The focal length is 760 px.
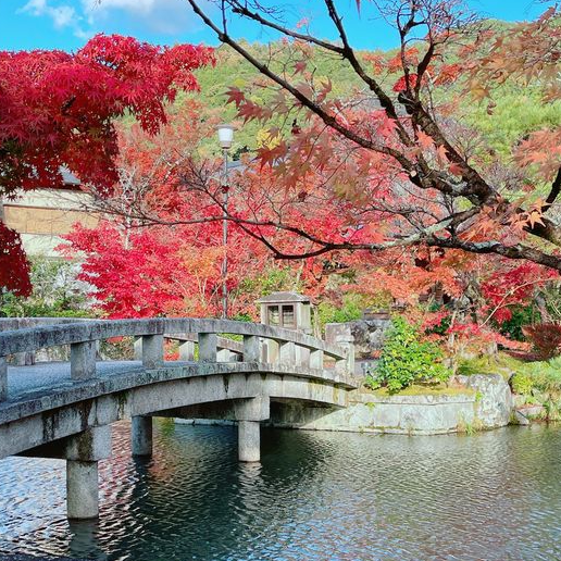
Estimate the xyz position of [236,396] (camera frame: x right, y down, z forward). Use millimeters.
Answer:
(-723, 1904, 12612)

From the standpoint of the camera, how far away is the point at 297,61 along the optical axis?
4.35 meters

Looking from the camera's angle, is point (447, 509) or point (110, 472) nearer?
point (447, 509)

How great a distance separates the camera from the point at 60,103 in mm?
7870

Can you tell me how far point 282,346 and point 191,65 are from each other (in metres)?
7.24

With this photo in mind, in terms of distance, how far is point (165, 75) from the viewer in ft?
28.8

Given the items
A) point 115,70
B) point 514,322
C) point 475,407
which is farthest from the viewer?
point 514,322

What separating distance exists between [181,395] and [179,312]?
664 cm

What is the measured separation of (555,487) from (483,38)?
8429 millimetres

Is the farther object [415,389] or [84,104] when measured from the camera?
[415,389]

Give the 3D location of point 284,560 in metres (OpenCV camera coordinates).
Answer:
(0.04, 3.03, 8.32)

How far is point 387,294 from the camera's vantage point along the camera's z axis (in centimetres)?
1787

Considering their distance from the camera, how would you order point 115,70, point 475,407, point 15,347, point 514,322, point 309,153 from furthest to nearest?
point 514,322
point 475,407
point 115,70
point 15,347
point 309,153

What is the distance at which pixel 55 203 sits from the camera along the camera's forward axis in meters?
27.0

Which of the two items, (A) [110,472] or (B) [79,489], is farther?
(A) [110,472]

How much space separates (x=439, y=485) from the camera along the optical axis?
1131 cm

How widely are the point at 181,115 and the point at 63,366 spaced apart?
18053 millimetres

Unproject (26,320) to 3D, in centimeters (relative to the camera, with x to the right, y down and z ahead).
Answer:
(-387, 60, 1174)

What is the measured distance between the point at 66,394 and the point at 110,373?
1373 millimetres

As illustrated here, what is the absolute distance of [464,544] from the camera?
874cm

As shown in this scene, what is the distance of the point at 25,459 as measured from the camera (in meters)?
13.1

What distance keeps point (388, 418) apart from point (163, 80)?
9108 millimetres

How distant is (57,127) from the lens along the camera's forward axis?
787 centimetres
